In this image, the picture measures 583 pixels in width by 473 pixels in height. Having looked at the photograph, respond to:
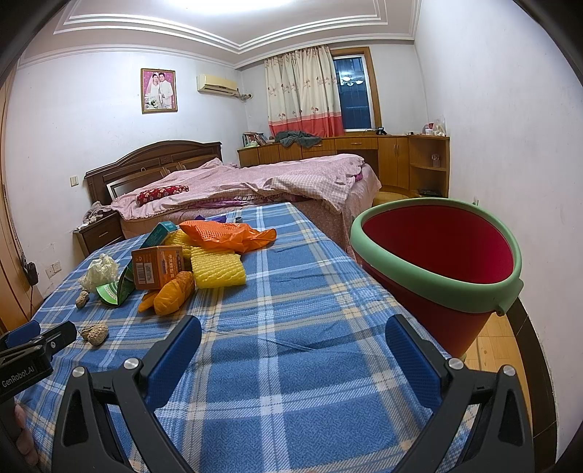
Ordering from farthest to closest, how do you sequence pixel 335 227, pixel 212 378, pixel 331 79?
1. pixel 331 79
2. pixel 335 227
3. pixel 212 378

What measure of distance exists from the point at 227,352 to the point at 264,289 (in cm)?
8.2

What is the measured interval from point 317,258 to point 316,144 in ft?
10.442

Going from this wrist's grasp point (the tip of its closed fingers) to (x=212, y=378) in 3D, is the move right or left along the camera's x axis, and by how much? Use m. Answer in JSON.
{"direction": "left", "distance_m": 0.053}

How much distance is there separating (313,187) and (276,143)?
9.308ft

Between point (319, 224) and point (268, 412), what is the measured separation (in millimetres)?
813

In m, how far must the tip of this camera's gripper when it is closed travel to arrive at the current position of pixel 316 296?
0.068

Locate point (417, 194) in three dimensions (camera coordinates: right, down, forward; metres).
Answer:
(1.443, -0.686, 2.241)

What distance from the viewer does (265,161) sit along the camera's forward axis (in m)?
3.401

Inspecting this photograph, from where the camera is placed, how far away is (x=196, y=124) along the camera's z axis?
8.441 feet

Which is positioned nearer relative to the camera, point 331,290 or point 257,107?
point 331,290

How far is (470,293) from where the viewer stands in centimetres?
14.6

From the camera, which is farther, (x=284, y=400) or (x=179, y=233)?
(x=179, y=233)

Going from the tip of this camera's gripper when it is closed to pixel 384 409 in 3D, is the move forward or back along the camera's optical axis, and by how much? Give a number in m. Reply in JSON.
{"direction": "back", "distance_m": 0.038}

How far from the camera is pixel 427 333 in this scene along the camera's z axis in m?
0.129

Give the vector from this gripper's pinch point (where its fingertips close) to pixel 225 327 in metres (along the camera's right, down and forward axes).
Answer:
(-0.055, 0.024, 0.040)

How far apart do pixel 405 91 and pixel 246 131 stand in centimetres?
283.5

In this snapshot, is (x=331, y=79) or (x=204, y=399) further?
(x=331, y=79)

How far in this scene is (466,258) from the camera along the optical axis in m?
0.299

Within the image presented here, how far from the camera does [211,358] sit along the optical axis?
0.139 metres

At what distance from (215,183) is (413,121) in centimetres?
289.2

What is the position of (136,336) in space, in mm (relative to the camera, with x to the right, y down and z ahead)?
(-147, 78, 163)

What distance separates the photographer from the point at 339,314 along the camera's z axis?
6.60 inches

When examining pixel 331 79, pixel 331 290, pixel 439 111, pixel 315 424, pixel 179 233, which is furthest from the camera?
pixel 331 79

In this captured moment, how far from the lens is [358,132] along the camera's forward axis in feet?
9.965

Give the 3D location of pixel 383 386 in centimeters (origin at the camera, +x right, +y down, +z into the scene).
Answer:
(5.3, 7.7, 10.5)

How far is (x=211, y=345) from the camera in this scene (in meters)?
0.150
